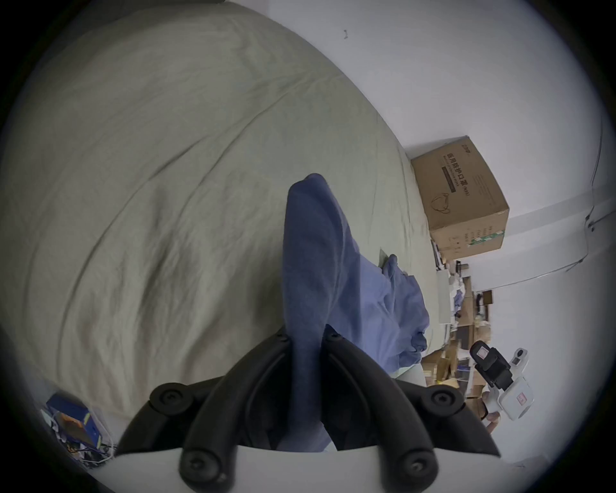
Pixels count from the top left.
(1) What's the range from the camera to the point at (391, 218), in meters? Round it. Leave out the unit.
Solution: 0.41
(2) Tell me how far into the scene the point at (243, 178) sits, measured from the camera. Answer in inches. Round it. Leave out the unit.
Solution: 6
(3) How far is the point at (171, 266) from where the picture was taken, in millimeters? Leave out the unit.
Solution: 105
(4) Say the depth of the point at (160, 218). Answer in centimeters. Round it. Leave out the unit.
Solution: 10
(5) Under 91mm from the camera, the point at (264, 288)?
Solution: no
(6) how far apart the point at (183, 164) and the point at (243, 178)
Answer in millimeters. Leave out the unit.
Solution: 60
